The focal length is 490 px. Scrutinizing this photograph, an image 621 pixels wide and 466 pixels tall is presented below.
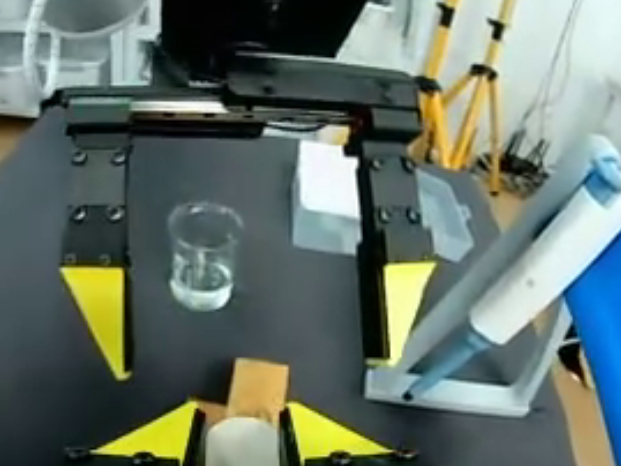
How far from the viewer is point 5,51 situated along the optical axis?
1.790 meters

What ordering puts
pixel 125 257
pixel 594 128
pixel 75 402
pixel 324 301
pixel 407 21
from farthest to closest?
1. pixel 594 128
2. pixel 407 21
3. pixel 324 301
4. pixel 75 402
5. pixel 125 257

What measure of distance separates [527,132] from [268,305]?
245.3 cm

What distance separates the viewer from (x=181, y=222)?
41.6cm

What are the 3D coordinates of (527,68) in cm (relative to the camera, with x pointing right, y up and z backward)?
(113.8, 83.4, -223.9)

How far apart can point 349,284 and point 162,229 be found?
21.3cm

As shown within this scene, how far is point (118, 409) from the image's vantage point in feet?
1.143

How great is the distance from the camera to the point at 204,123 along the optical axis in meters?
0.176

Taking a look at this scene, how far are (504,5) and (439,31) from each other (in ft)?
1.270

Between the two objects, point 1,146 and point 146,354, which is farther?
point 1,146

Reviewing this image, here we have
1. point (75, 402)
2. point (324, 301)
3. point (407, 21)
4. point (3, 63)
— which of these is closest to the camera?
point (75, 402)

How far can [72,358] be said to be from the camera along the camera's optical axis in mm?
371

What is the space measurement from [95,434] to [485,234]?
1.739ft

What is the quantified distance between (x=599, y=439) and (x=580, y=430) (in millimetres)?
83

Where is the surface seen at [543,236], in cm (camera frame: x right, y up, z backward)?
(12.2, -0.2, -23.3)

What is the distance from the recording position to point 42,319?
0.392 metres

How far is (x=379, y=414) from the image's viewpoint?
398 mm

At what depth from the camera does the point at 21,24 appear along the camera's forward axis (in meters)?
1.608

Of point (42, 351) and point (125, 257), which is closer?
point (125, 257)

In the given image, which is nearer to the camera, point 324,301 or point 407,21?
point 324,301

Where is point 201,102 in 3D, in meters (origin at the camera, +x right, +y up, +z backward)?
(-0.039, 0.048, -0.171)

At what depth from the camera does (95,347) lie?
387mm

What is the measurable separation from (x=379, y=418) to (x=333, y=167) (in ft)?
0.954
